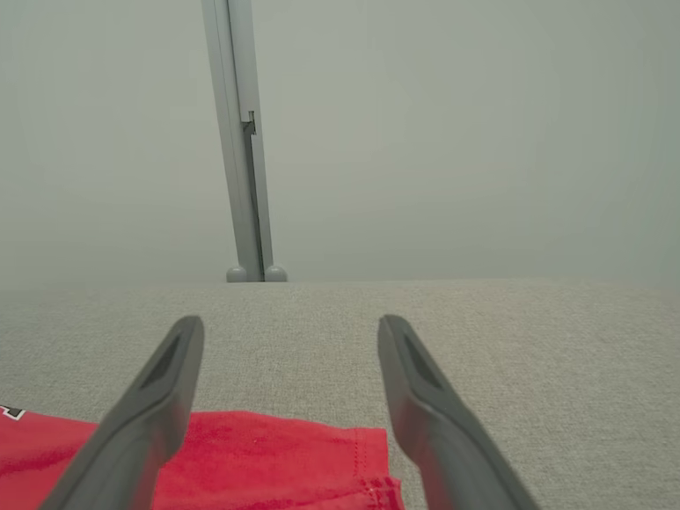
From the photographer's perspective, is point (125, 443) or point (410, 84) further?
point (410, 84)

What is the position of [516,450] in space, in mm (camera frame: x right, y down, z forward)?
(95, 106, 239)

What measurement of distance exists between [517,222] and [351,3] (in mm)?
419

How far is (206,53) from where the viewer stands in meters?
0.643

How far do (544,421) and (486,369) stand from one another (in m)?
0.051

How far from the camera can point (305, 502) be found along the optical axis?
17.4 cm

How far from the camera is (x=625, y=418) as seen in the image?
0.874ft

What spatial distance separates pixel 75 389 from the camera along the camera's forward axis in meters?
0.267

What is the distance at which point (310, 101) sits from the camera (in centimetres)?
67.0

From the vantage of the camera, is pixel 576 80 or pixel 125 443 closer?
pixel 125 443

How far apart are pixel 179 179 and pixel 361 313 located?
480mm

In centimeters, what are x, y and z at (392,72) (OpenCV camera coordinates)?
(7.2, -26.2, 65.5)

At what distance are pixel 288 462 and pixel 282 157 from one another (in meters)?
0.566

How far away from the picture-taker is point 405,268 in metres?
0.775

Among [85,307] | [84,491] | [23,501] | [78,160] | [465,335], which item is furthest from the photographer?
[78,160]

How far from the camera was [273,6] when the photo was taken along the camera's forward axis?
62.1cm

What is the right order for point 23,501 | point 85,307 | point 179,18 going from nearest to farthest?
1. point 23,501
2. point 85,307
3. point 179,18

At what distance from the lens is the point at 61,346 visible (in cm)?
31.6

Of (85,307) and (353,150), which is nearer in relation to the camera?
(85,307)

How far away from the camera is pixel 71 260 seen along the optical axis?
76.9 centimetres

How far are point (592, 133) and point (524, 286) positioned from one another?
1.240 feet

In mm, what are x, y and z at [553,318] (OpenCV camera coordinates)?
(174, 53, 376)

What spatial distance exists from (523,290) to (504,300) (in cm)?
3.1
